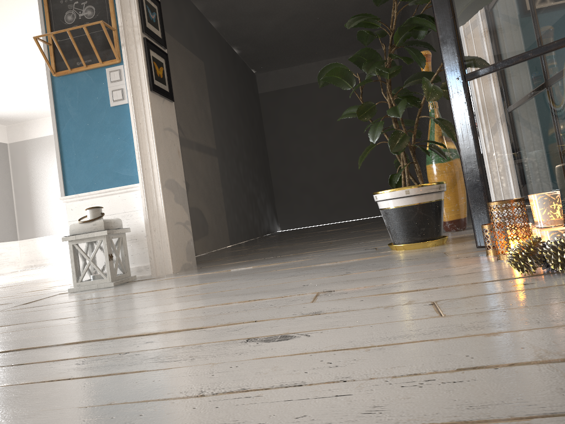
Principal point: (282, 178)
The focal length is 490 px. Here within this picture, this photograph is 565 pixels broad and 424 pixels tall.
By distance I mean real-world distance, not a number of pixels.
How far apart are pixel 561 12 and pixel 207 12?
534cm

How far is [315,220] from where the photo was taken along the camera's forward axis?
894 cm

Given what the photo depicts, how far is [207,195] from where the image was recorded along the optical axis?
530 cm

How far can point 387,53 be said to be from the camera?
8.86 meters

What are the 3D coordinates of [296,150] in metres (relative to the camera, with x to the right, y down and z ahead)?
(0.26, -0.51, 9.07)

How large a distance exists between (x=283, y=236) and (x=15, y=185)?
6674 mm

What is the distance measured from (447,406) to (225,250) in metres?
4.49

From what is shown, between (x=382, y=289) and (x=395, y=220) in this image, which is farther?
(x=395, y=220)

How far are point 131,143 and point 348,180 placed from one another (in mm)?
6116

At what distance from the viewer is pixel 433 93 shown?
2.11m

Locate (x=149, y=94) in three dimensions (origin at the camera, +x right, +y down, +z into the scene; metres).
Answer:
(-0.85, -0.54, 3.14)

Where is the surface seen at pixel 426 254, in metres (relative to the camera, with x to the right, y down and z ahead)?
(0.60, 0.31, 2.03)

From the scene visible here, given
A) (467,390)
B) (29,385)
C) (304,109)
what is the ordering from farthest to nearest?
(304,109) > (29,385) > (467,390)

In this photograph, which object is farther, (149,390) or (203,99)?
(203,99)

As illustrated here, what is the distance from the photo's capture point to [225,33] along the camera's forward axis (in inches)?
279

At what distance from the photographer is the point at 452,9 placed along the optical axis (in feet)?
6.17

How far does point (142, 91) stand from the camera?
3137mm

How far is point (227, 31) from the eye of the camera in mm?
7012

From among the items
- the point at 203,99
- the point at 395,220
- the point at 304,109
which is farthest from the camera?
the point at 304,109

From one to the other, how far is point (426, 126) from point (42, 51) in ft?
16.3

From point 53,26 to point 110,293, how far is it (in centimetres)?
197

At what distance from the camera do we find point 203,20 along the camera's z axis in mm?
6330

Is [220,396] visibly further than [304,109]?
No
